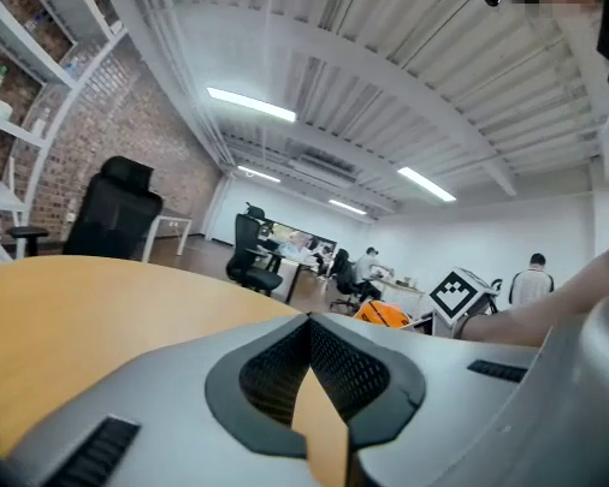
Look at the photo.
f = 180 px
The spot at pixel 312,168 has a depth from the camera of 355 centimeters.
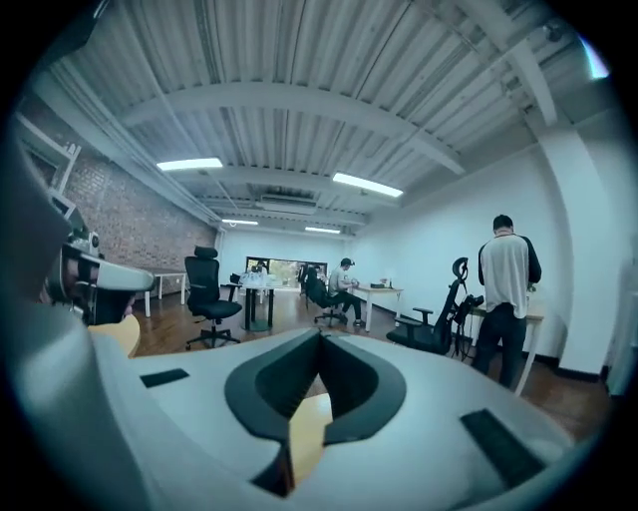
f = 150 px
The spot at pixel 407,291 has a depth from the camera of 282 centimeters.
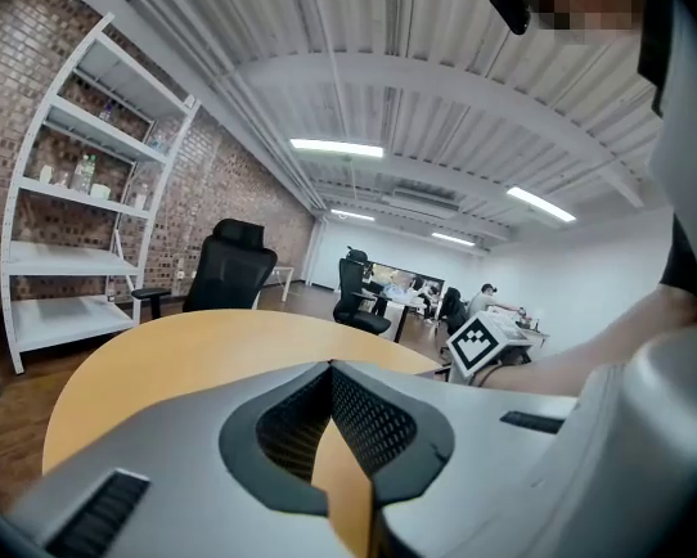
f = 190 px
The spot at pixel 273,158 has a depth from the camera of 275 centimeters.
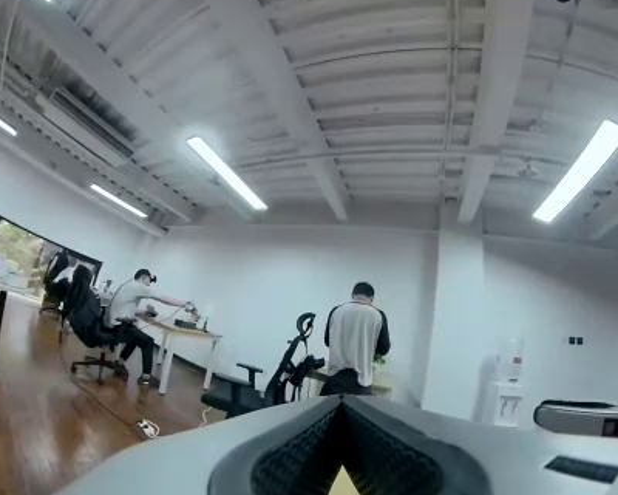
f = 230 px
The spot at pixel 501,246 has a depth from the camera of 224 centimeters.
